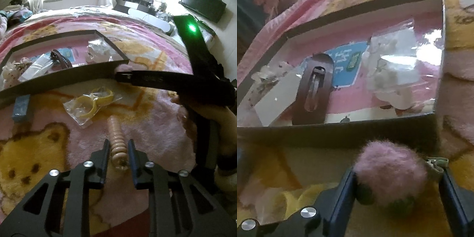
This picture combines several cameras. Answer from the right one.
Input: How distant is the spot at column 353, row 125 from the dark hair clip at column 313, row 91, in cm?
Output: It's about 9.2 centimetres.
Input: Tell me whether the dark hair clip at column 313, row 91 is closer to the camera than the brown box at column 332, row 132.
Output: No
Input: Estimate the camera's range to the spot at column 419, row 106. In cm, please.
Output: The camera is 16.3 centimetres from the spot at column 419, row 106.
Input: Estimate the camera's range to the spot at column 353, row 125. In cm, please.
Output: 13.5 centimetres from the camera.
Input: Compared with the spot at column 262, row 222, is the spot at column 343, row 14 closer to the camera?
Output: No
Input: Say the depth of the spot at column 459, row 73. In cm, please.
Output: That's 17.5 centimetres.
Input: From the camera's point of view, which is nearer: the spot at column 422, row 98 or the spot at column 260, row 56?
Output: the spot at column 422, row 98
